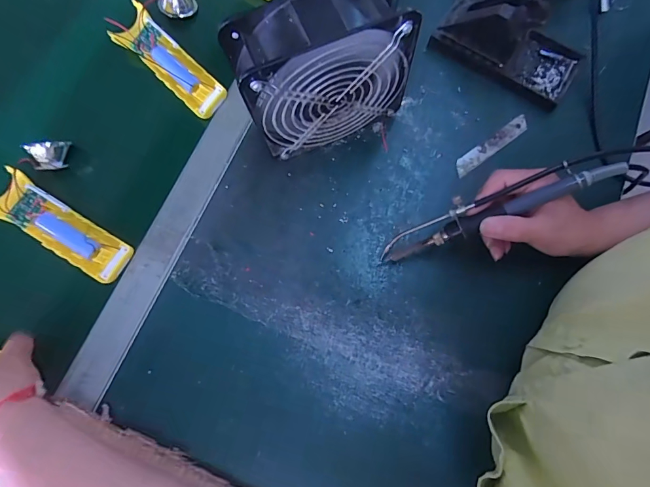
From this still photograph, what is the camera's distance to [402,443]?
342mm

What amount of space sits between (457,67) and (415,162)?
0.129 metres

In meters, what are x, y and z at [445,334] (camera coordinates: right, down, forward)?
(0.116, 0.086, 0.358)

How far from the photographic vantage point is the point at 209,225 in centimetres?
39.0

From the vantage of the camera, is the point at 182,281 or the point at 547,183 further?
the point at 182,281

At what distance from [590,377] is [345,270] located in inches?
8.45

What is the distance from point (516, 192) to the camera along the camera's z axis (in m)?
0.314

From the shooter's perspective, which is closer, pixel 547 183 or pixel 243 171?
pixel 547 183

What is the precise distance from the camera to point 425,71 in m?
0.417

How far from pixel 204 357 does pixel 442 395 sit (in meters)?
0.224

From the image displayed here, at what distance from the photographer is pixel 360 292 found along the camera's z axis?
0.371m

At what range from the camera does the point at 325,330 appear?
0.366 metres

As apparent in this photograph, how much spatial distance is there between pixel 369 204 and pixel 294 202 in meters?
0.078

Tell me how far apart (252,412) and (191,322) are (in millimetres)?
101

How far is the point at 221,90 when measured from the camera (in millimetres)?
405

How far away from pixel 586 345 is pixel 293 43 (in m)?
0.298

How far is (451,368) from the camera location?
1.159ft

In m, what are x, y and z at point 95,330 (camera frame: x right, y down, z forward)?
(-0.220, 0.082, 0.378)

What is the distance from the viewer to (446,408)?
1.138 ft

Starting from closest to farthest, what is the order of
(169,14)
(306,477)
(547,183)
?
(547,183)
(306,477)
(169,14)

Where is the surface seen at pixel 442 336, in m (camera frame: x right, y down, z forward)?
(0.113, 0.088, 0.359)

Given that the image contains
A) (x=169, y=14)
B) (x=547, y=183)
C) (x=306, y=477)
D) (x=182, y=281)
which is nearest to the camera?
(x=547, y=183)

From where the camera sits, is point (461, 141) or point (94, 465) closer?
point (94, 465)
